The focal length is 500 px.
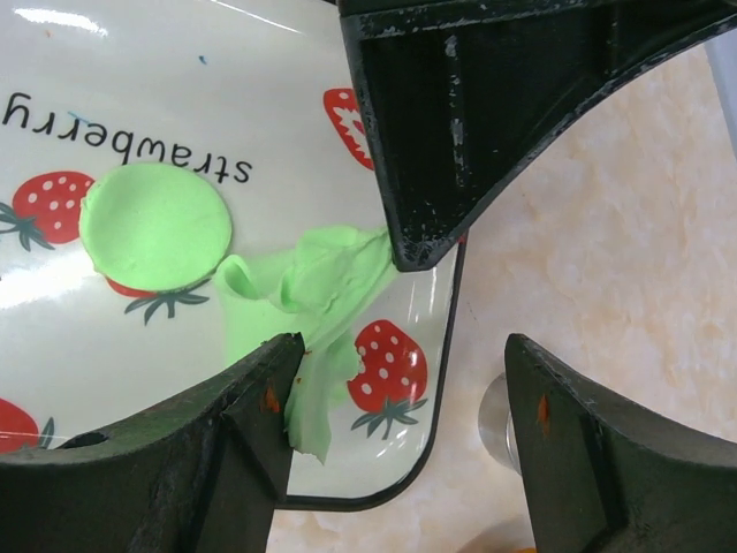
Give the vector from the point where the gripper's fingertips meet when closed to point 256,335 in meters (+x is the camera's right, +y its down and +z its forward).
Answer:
(-0.066, 0.008, 0.107)

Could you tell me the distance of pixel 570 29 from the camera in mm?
115

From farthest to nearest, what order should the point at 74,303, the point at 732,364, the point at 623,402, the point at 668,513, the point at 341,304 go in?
the point at 732,364, the point at 74,303, the point at 341,304, the point at 623,402, the point at 668,513

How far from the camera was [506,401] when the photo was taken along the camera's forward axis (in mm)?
304

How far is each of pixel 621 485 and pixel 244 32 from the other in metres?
0.28

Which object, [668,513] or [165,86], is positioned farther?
[165,86]

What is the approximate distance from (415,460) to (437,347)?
63 millimetres

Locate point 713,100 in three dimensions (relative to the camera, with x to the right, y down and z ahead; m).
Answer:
(0.276, -0.141, 0.372)

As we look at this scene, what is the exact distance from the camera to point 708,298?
36.1 cm

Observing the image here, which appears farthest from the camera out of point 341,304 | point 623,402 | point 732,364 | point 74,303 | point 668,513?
point 732,364

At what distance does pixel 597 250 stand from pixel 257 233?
0.742 ft

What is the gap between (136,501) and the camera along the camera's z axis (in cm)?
6.3

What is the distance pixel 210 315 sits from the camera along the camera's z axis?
25.8cm

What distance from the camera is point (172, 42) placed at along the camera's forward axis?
25.9 cm

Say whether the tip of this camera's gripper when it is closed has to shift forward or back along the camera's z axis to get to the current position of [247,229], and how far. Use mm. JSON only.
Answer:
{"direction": "forward", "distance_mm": 116}

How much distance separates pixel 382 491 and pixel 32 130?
0.24 meters

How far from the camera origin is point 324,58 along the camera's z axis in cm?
28.2

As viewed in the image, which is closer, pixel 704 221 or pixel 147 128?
pixel 147 128

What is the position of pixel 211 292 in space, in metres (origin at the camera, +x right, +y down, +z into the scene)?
(-0.078, 0.008, 0.258)

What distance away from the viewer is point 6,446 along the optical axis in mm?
231

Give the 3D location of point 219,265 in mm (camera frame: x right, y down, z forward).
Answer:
(-74, -5, 256)

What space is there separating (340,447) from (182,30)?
0.760 ft

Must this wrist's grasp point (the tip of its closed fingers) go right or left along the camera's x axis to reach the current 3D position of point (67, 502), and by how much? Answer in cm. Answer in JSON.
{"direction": "left", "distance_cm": 4.0}

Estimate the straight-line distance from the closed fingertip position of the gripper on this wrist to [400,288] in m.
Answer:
0.14

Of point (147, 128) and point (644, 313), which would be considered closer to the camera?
point (147, 128)

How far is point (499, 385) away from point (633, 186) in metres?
0.18

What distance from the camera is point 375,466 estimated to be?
0.893 ft
